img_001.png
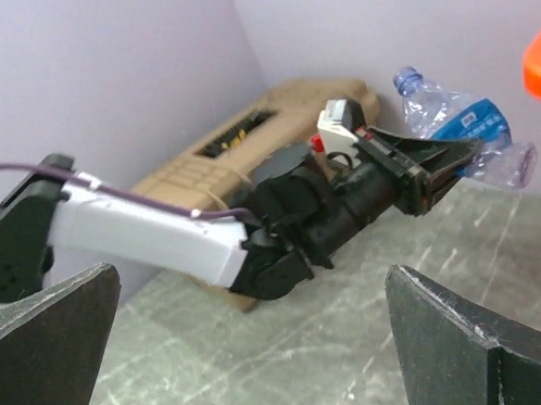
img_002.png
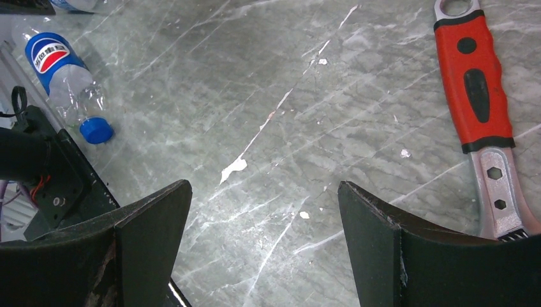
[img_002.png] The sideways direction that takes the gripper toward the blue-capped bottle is left.
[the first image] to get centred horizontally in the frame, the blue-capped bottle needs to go left.
